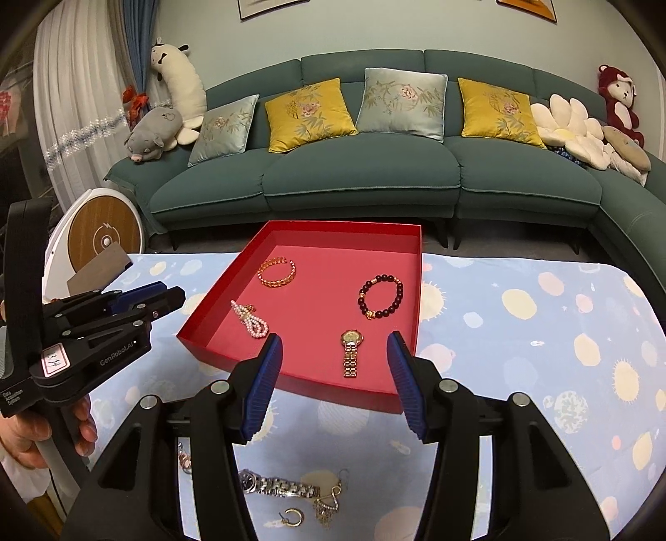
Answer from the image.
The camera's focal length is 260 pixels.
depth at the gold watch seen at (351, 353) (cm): 24.7
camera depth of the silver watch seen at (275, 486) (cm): 15.1
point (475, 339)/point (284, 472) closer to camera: point (284, 472)
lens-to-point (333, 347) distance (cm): 26.4
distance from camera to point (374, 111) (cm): 101.8
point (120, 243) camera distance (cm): 93.9
